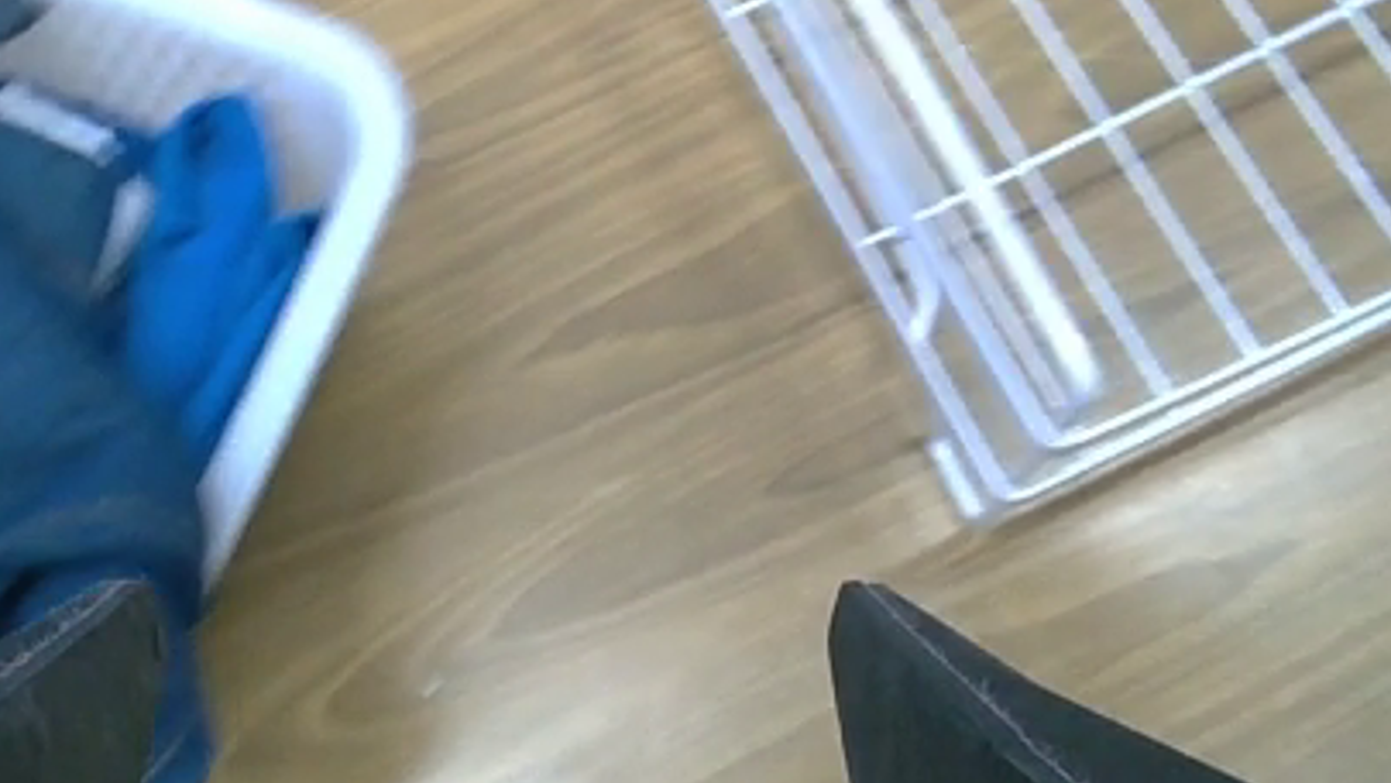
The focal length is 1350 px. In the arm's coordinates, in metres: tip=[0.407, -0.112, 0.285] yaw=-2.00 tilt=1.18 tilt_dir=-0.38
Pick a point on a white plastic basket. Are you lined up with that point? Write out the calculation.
White plastic basket: pixel (341, 87)
Going straight down, the gripper lands at: (637, 774)
Error right in the image ~ -0.067 m
Error up in the image ~ 0.167 m
Image right, in the arm's axes = (cos(yaw), sin(yaw)) = (cos(-2.00), sin(-2.00)) = (-0.416, -0.909)
Image up, in the arm's axes = (-sin(yaw), cos(yaw)) = (0.909, -0.416)
Move = error right * image right + error up * image up = -0.067 * (-0.416, -0.909) + 0.167 * (0.909, -0.416) = (0.180, -0.009) m
Goal = tip + move = (0.407, -0.112) + (0.180, -0.009) = (0.587, -0.121) m
Length of the move = sqrt(0.180**2 + (-0.009)**2) = 0.180 m
Lined up (within 0.02 m)? 0.180 >= 0.02, so no
